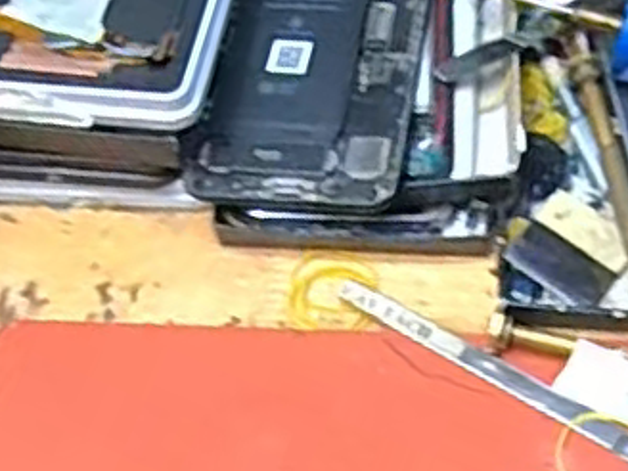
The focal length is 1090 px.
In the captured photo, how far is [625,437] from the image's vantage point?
13.40 inches

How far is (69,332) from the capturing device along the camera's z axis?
38.4cm

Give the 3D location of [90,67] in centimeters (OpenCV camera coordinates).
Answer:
(-7.4, -5.6, 37.1)

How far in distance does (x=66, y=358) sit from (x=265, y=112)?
0.110 meters

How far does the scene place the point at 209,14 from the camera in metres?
0.376

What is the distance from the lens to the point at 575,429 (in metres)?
0.343

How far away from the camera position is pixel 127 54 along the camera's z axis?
37.3 centimetres

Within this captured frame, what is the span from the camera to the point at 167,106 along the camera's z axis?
36.1cm

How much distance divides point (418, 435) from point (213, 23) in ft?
0.512

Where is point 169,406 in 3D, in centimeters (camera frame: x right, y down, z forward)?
(-4.7, 5.7, 36.8)

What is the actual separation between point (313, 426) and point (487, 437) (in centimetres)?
5.7

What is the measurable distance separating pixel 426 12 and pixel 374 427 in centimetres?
15.3

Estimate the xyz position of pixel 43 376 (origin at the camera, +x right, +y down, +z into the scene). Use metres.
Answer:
(-0.090, 0.047, 0.374)

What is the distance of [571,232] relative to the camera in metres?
0.376

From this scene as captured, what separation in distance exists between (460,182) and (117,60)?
0.407 feet

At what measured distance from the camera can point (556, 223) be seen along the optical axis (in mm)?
379

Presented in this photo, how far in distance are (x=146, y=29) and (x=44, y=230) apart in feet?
0.281

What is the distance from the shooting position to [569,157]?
39.8 cm
